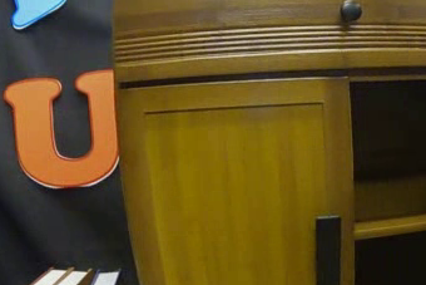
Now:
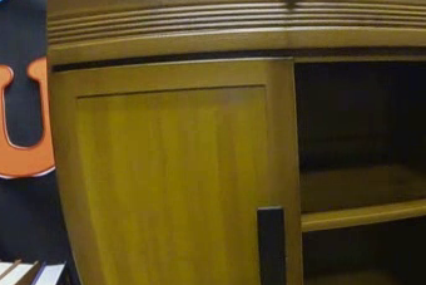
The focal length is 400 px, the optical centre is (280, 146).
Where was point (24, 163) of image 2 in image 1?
[72, 174]
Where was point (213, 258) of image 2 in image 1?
[271, 264]
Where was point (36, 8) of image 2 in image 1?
[88, 24]
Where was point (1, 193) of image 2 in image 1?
[49, 203]
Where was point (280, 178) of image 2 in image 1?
[335, 190]
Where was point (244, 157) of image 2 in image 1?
[304, 170]
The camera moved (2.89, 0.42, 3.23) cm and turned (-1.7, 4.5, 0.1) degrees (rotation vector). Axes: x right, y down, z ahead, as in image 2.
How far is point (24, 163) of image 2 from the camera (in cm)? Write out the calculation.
Match in image 1: (72, 174)
Lens distortion: too large to triangulate
Depth ~ 77.0 cm
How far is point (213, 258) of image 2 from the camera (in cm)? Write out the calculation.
Match in image 1: (271, 264)
Lens distortion: too large to triangulate
Depth ~ 43.8 cm
